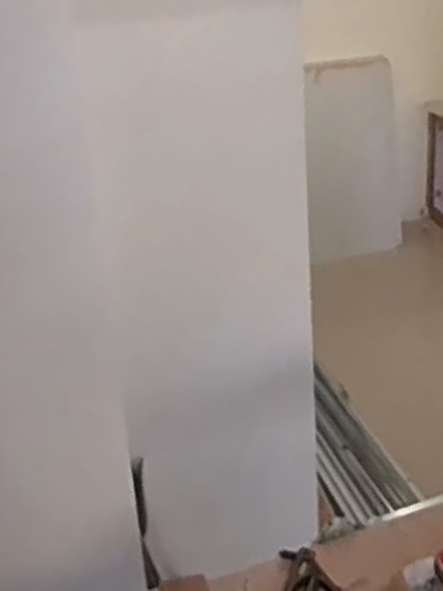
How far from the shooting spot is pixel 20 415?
1.749 m

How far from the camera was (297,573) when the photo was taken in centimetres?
167.5

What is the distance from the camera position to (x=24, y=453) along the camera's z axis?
175.0cm

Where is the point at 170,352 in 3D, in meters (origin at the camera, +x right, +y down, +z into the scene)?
(-0.136, 0.149, 2.261)

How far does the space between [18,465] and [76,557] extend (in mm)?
226

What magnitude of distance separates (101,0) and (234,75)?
18.12 inches

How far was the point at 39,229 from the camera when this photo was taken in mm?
1726

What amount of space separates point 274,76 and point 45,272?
78.9 cm

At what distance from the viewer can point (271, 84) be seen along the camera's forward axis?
6.698 feet

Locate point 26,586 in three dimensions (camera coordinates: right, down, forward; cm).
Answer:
(-37.9, 56.7, 174.4)

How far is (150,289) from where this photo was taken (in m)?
2.199

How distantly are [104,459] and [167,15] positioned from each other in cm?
100.0

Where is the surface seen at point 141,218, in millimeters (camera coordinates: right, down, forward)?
(-206, -207, 2074)

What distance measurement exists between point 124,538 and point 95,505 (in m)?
0.094

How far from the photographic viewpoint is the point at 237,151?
2.112 metres

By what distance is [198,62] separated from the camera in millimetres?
1920

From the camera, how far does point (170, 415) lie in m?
2.275

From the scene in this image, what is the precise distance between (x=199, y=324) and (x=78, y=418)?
1.836ft
